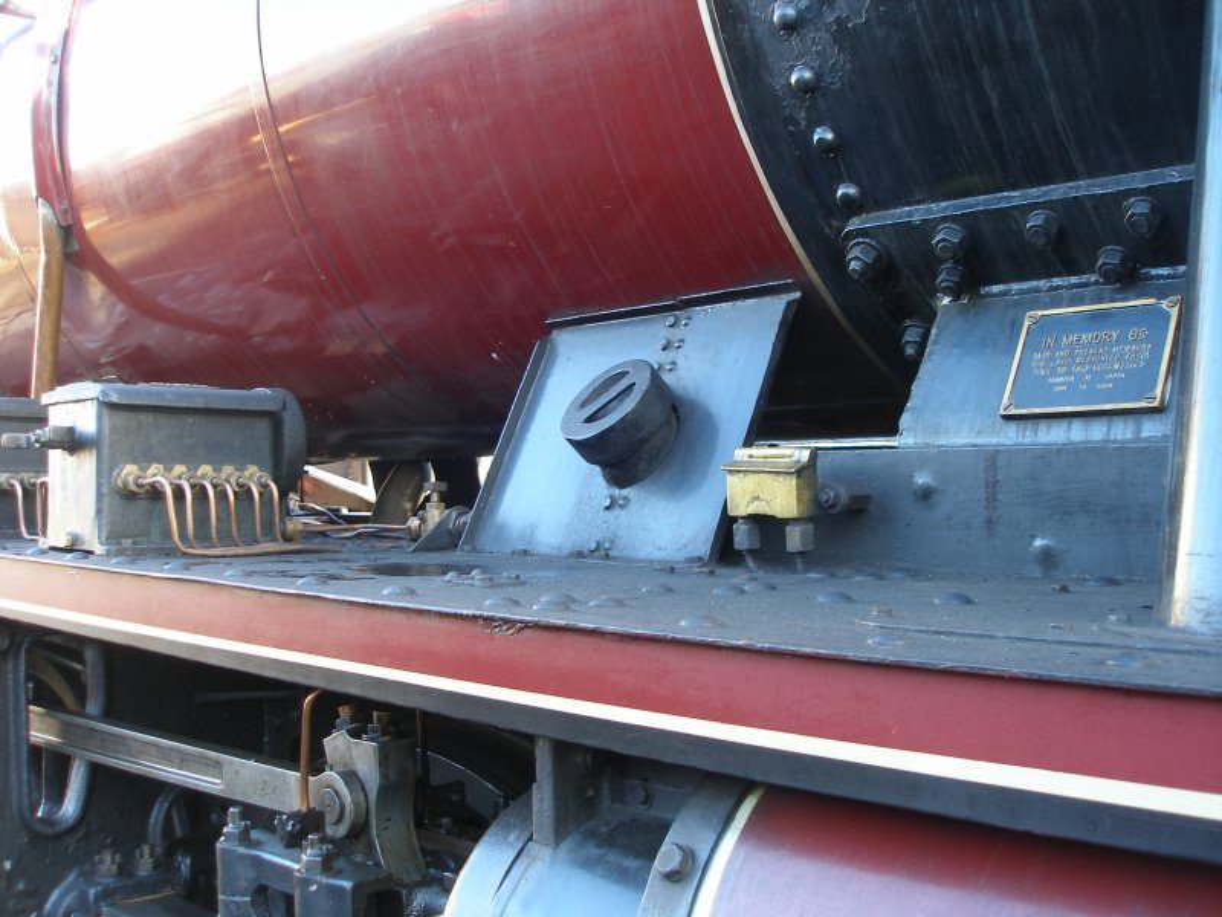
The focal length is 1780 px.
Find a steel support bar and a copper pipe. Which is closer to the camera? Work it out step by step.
Steel support bar: at (167, 760), depth ≈ 328.5 cm
Copper pipe: at (48, 301), depth ≈ 428.1 cm
Compare the depths: 328.5 < 428.1
Closer to the camera: steel support bar
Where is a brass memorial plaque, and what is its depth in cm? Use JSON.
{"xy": [1092, 359], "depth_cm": 269.9}
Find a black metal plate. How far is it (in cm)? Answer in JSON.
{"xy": [683, 480], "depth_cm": 298.8}
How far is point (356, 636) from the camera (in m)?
2.536
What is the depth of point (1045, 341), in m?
2.761
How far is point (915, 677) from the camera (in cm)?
201.2
